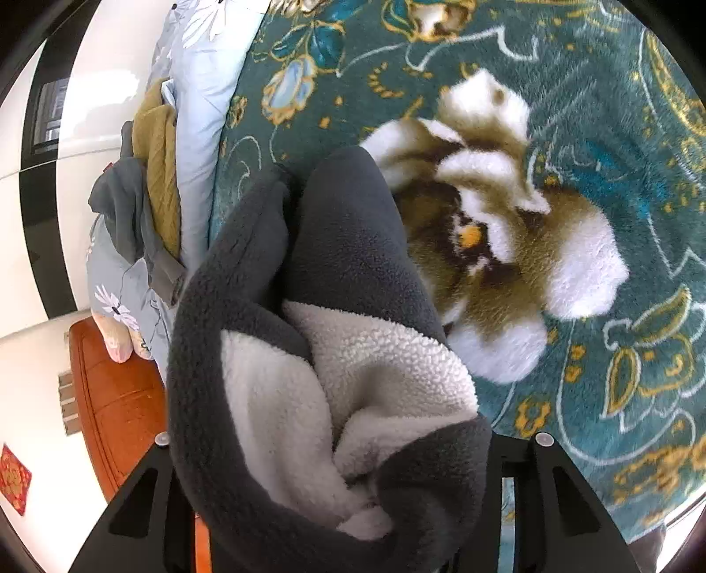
Looking at this photo, what's the depth of the surface at (303, 408) in mm? Use a full sentence. Answer: From where the picture was taken, the surface at (303, 408) is about 61 millimeters away.
Report the depth value at the surface at (539, 319). Measure in mm. Use a full sentence. Answer: The camera sees the surface at (539, 319) at a depth of 106 millimeters.
Can you tell me which is farther away, the surface at (194, 219) or the surface at (454, 100)? Use a full sentence. Answer: Of the surface at (194, 219) and the surface at (454, 100), the one farther from the camera is the surface at (194, 219).
Depth estimate for the surface at (527, 253), please. Measure in mm. Use a full sentence. Answer: The depth at the surface at (527, 253) is 104 millimeters.
the depth at the surface at (422, 373) in mm? Use a full sentence. Answer: The depth at the surface at (422, 373) is 63 millimeters.
Could you estimate how far the surface at (516, 345) is from the camera in mm? Use a full sentence. Answer: From the viewpoint of this photo, the surface at (516, 345) is 115 millimeters away.
